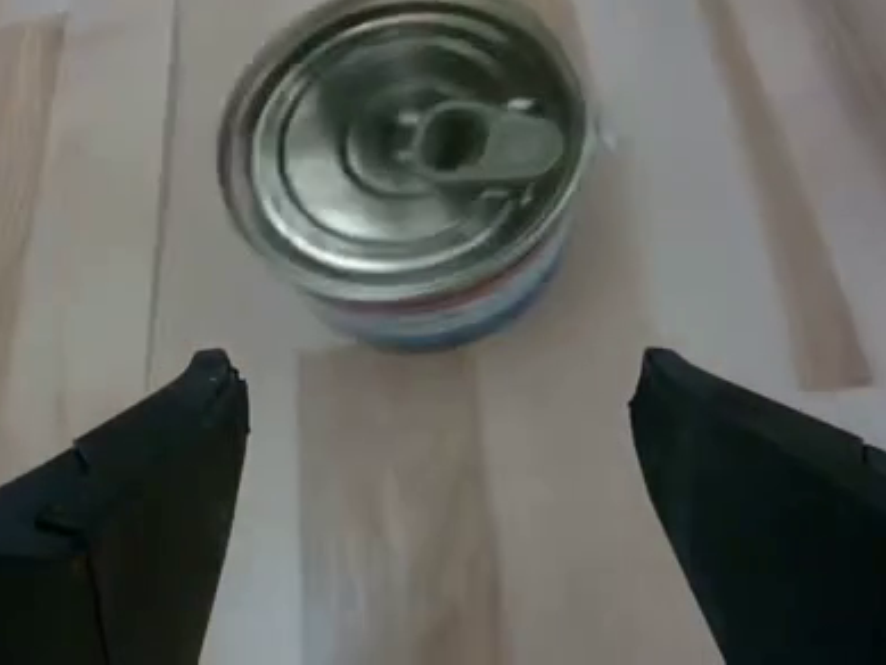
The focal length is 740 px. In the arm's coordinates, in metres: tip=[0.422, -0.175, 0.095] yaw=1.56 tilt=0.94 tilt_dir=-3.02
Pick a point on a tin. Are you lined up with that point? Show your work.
Tin: pixel (408, 153)
Going straight down, the gripper lands at: (474, 514)
Gap right in the image ≈ -0.006 m
Gap up in the image ≈ 0.070 m
Image right, in the arm's axes = (cos(yaw), sin(yaw)) = (cos(1.56), sin(1.56)) = (0.011, 1.000)
Image up, in the arm's axes = (-sin(yaw), cos(yaw)) = (-1.000, 0.011)
Move = gap right · image right + gap up · image up = -0.006 · (0.011, 1.000) + 0.070 · (-1.000, 0.011) = (-0.070, -0.005) m
Goal = tip + move = (0.422, -0.175) + (-0.070, -0.005) = (0.352, -0.180) m
Length of the move = √((-0.070)² + (-0.005)²) = 0.070 m
Lined up (within 0.02 m)? 0.070 ≥ 0.02, so no
